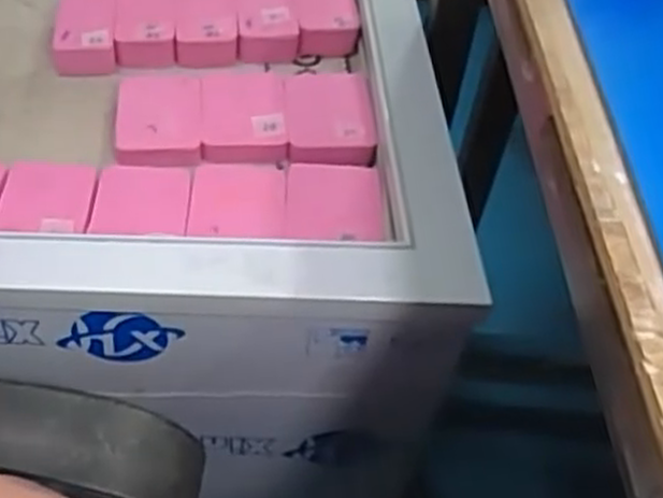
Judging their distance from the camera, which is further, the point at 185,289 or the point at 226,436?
the point at 226,436

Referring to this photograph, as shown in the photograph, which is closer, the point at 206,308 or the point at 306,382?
the point at 206,308

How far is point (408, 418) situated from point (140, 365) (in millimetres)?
181

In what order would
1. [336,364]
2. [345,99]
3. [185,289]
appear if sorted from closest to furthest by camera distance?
1. [185,289]
2. [336,364]
3. [345,99]

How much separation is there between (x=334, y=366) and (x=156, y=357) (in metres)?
0.104

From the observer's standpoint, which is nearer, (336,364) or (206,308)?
(206,308)

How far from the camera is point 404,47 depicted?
566mm

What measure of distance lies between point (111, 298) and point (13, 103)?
0.215 metres

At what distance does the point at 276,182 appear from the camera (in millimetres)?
518

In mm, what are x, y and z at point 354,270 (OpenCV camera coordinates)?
(9, 10, 446)

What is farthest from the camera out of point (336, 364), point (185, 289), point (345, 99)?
point (345, 99)

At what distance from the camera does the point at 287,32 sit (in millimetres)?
588

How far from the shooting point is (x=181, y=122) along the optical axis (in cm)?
52.7

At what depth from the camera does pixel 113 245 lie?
440 mm

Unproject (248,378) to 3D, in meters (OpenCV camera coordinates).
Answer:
(-0.053, 0.077, 0.504)

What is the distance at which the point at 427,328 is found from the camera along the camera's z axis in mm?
464

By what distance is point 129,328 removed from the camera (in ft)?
1.491

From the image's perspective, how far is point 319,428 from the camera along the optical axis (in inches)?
22.09

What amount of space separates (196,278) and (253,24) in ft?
0.794

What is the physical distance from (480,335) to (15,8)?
2.240ft

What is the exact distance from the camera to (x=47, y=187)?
48.8 centimetres

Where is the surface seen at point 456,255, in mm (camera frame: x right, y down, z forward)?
(63, 1, 460)

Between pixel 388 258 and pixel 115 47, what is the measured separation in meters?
0.263
